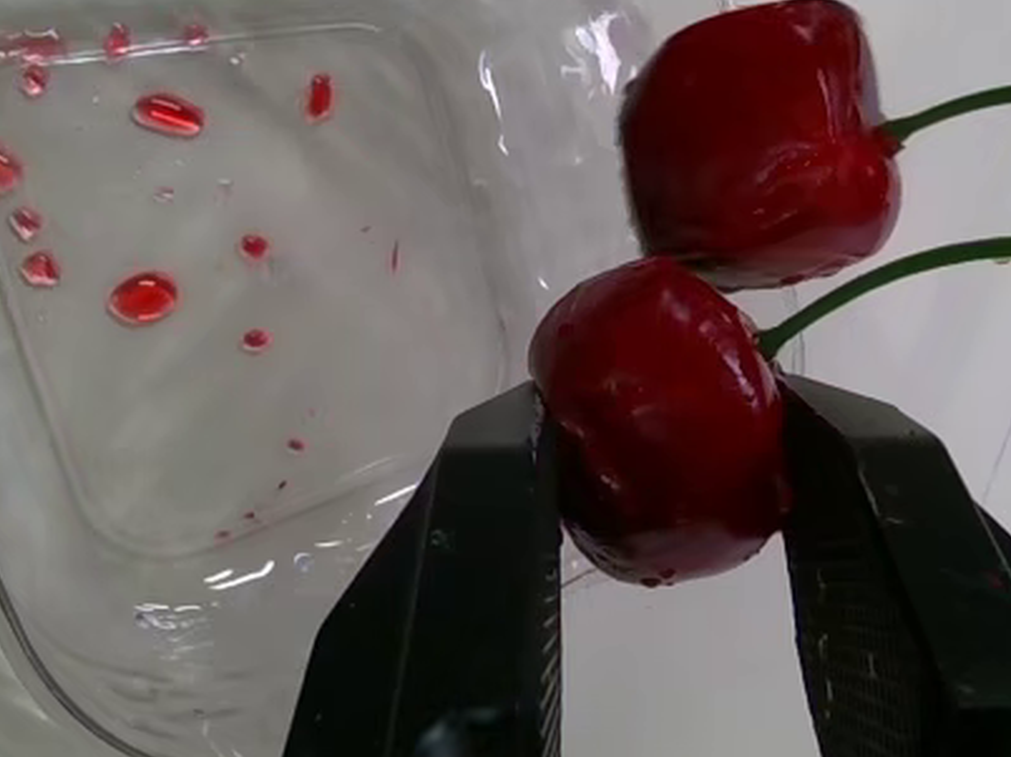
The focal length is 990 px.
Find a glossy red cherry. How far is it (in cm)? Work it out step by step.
Position in the image: (763, 177)
Edges: (732, 11), (786, 282)
Apparent size = √((786 − 732)² + (282 − 11)²) = 276 px
Real size ≈ 2.8 cm
Depth = focal length × real size ÷ apparent size = 990 × 2.8 ÷ 276 = 10.0 cm
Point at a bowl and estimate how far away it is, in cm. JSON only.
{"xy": [209, 101], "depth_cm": 20.2}
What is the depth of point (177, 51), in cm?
19.9
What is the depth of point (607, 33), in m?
0.264
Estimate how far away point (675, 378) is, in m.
0.087
